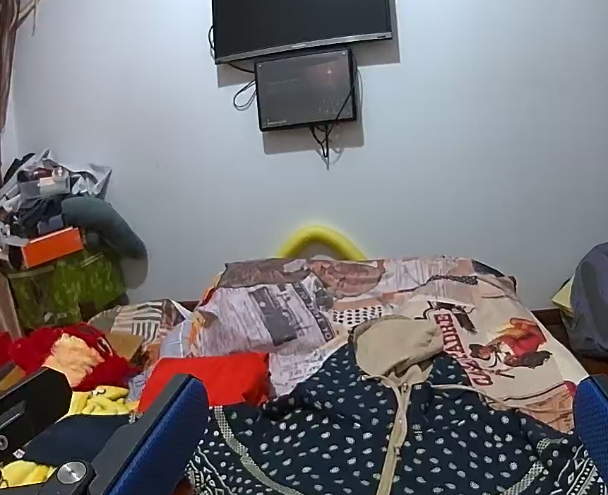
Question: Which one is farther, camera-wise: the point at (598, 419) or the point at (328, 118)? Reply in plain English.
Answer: Looks like the point at (328, 118).

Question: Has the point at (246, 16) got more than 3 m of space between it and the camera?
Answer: nope

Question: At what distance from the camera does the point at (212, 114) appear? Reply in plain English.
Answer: Maybe 1.81 m.

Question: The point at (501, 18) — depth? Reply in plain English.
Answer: Looks like 1.45 m.

